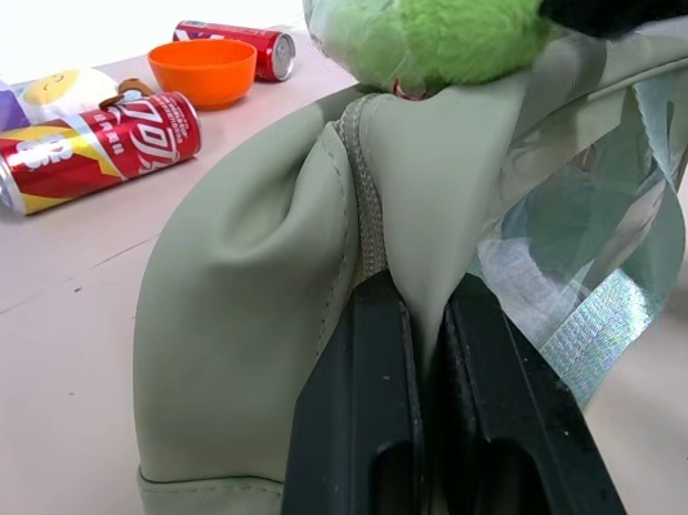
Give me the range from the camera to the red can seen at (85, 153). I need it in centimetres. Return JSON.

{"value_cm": 35.1}

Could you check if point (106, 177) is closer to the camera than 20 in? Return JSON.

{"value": true}

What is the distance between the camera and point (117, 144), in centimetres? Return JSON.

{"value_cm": 36.4}

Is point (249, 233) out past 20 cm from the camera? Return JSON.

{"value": false}

